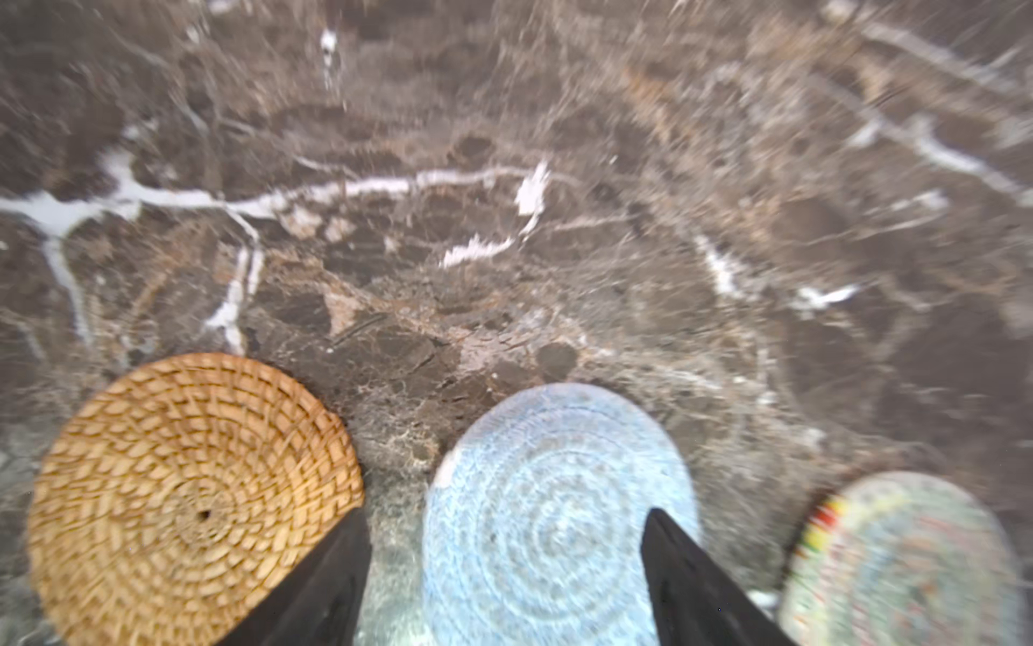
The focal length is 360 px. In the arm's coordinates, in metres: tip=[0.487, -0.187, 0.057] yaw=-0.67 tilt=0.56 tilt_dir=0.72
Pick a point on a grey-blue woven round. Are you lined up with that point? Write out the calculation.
Grey-blue woven round: pixel (550, 483)
Where the gripper would land: (487, 481)
Gap right in the image ≈ 0.023 m
Gap up in the image ≈ -0.001 m
Image right, in the arm's axes = (cos(yaw), sin(yaw)) = (cos(-0.67), sin(-0.67)) = (0.784, -0.621)
Image up, in the arm's axes = (-sin(yaw), cos(yaw)) = (0.621, 0.784)
Move = gap right · image right + gap up · image up = 0.023 · (0.784, -0.621) + (-0.001) · (0.621, 0.784) = (0.017, -0.015) m
Target = tip + move = (0.487, -0.187) + (0.017, -0.015) = (0.504, -0.202) m
Distance to move = √(0.017² + (-0.015)²) = 0.023 m
Lined up (within 0.02 m)? 0.023 ≥ 0.02, so no
